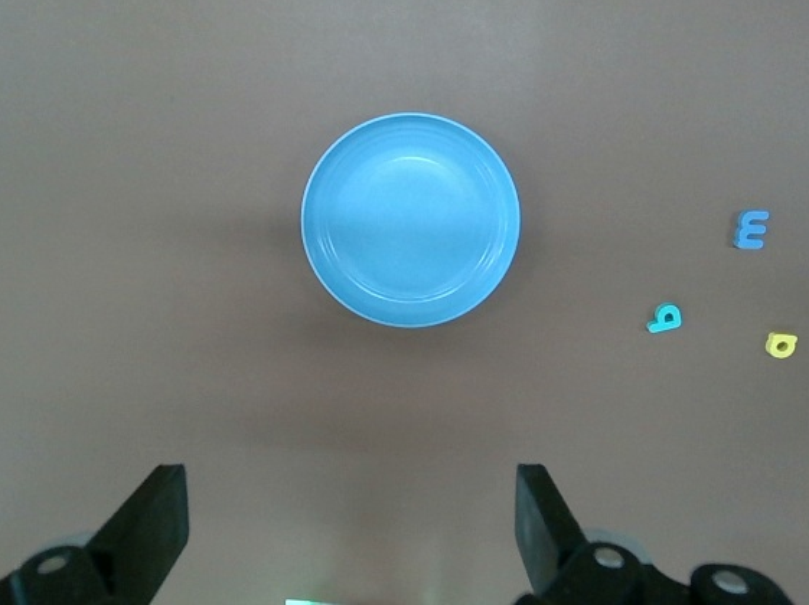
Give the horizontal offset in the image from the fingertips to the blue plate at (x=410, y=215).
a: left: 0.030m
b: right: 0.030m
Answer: b: right: 0.030m
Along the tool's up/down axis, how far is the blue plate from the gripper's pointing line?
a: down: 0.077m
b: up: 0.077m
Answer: b: up: 0.077m
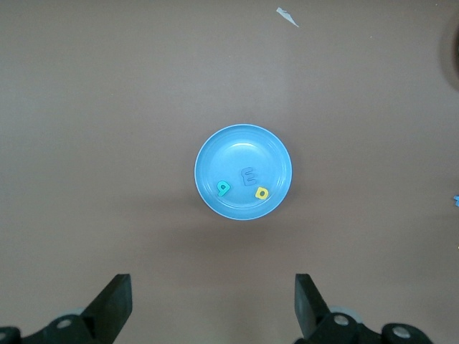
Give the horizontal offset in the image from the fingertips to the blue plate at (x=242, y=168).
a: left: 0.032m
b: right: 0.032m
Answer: b: right: 0.032m
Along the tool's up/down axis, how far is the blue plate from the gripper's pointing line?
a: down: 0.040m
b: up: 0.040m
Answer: b: up: 0.040m
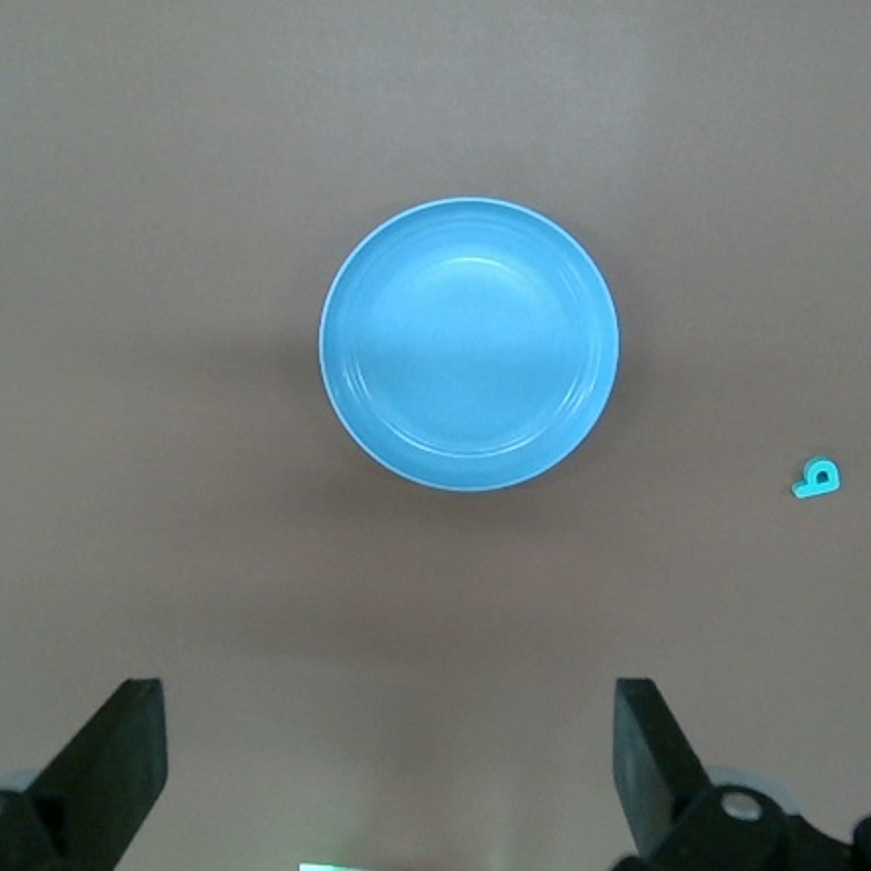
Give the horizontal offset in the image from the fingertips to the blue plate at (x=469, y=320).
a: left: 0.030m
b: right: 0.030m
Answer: b: right: 0.030m
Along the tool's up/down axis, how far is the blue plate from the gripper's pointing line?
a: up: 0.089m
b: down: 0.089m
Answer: a: up: 0.089m
